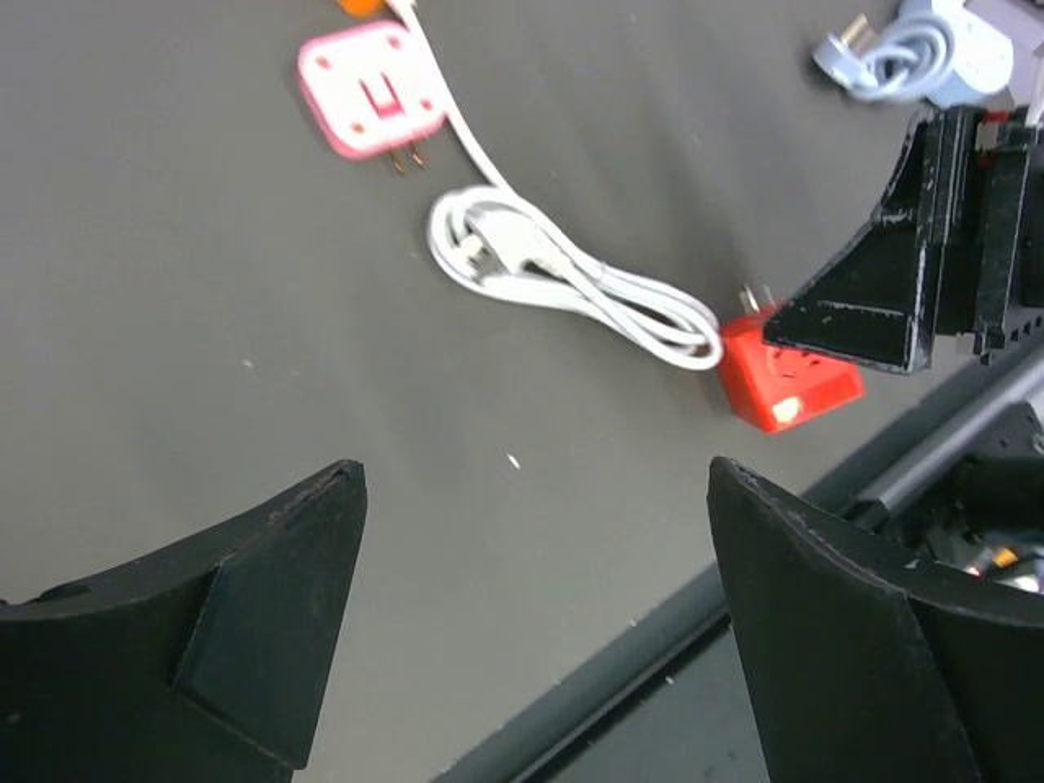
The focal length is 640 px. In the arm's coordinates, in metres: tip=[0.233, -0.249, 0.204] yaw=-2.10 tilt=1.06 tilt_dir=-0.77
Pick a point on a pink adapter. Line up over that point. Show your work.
Pink adapter: pixel (371, 85)
Going straight down, the gripper lands at: (392, 479)
Offset right in the picture: about -0.021 m
Offset up in the picture: about 0.197 m
Picture right, in the arm's axes = (cos(yaw), sin(yaw)) = (cos(-2.10), sin(-2.10)) = (-0.505, -0.863)
Picture up, in the arm's axes = (-sin(yaw), cos(yaw)) = (0.863, -0.505)
Move = offset right * picture right + offset up * picture up = -0.021 * (-0.505, -0.863) + 0.197 * (0.863, -0.505) = (0.181, -0.081) m
New position = tip + move = (0.233, -0.249) + (0.181, -0.081) = (0.414, -0.330) m
Length of the move = sqrt(0.181^2 + (-0.081)^2) = 0.198 m
Lined up already (within 0.02 m)? 0.198 >= 0.02, so no
